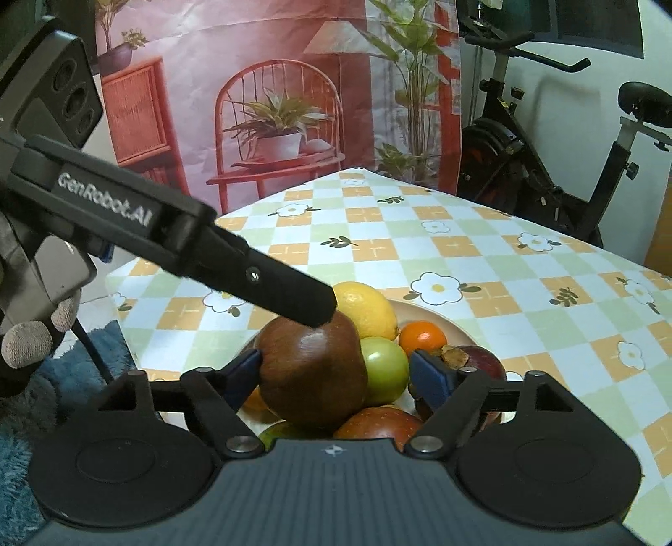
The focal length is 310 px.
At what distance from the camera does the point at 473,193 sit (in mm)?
1187

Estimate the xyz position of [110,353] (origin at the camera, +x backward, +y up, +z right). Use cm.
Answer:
(-26.9, -7.8, -24.0)

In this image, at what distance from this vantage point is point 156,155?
0.760 metres

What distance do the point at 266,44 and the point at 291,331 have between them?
905 millimetres

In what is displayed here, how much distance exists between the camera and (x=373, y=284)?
323 mm

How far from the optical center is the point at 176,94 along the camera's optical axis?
68.7 cm

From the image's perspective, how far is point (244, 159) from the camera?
875 mm

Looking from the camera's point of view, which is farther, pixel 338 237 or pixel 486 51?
pixel 486 51

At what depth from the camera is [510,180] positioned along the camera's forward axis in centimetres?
99.6

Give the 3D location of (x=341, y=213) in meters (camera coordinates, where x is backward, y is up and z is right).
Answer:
(-0.477, 0.103, 0.011)

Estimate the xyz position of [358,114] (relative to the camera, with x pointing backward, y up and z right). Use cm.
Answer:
(-90.8, 53.2, 7.8)

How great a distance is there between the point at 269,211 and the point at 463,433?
0.490 meters

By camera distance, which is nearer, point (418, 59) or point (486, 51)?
point (418, 59)

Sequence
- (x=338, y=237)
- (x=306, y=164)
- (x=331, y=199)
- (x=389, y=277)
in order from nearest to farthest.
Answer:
(x=389, y=277) → (x=338, y=237) → (x=331, y=199) → (x=306, y=164)

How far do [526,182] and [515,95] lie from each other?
327mm

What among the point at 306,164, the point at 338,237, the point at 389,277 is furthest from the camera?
the point at 306,164

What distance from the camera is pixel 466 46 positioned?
3.544 ft

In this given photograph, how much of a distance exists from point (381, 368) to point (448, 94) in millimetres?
1123

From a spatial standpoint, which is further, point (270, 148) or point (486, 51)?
point (486, 51)

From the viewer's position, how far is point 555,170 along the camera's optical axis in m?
1.002

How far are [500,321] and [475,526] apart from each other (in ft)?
0.869

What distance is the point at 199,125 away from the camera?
2.515 feet

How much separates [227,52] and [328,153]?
1.506 ft
